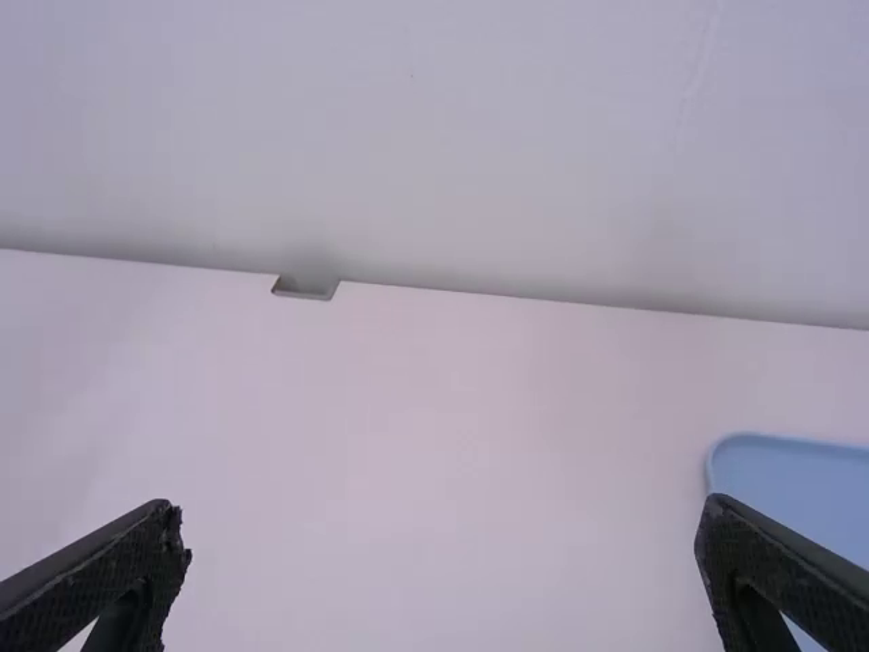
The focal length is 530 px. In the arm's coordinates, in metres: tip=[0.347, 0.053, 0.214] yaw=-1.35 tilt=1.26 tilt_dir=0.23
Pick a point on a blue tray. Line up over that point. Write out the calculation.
Blue tray: at (809, 485)
Where the gripper would land: below the picture
Offset right in the picture ≈ 0.249 m
Offset up in the picture ≈ 0.145 m
Picture right, in the arm's axes = (cos(yaw), sin(yaw)) = (cos(-1.35), sin(-1.35)) = (0.219, -0.976)
Picture up, in the arm's axes = (-sin(yaw), cos(yaw)) = (0.976, 0.219)
Move = offset right × picture right + offset up × picture up = 0.249 × (0.219, -0.976) + 0.145 × (0.976, 0.219) = (0.196, -0.211) m
Target = tip + move = (0.347, 0.053) + (0.196, -0.211) = (0.543, -0.158) m
Distance to move = √(0.196² + (-0.211)²) = 0.288 m
Lined up before moving (within 0.02 m)? 0.288 ≥ 0.02, so no
